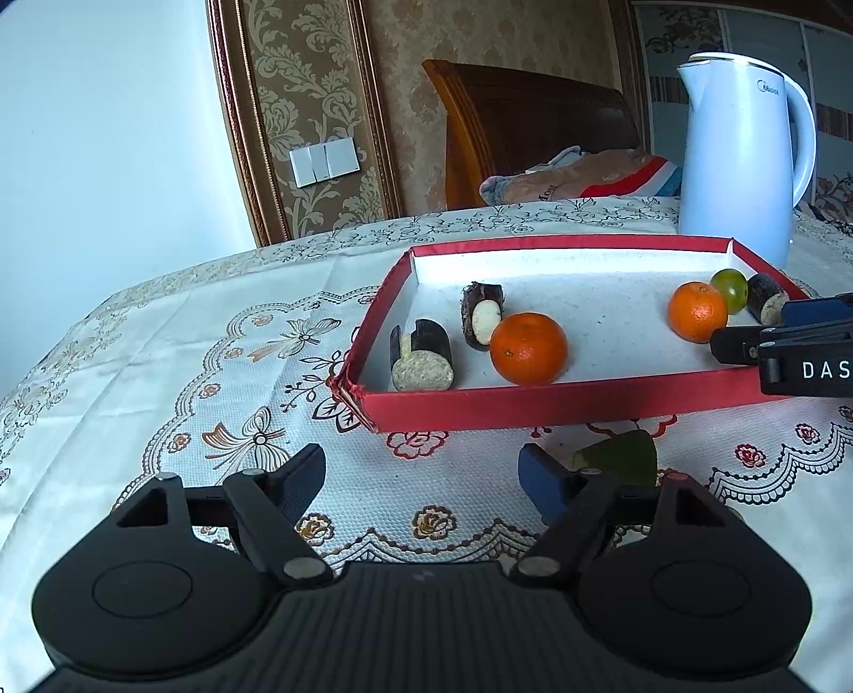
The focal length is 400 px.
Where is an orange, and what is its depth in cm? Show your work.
Location: (528, 347)
Edge pixels: (489, 348), (568, 348)
Apparent size = 568 - 489 = 79 px
True size: about 4.3 cm
Depth = focal length * true size / apparent size = 400 * 4.3 / 79 = 21.8 cm
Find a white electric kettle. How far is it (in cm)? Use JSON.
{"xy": [741, 186], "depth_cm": 28.1}
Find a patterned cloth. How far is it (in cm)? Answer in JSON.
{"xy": [200, 371], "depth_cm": 28.4}
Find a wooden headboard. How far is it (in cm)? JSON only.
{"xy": [511, 121], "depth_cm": 116.3}
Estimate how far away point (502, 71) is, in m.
1.16
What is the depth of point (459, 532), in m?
0.15
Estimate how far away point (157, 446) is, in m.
0.21
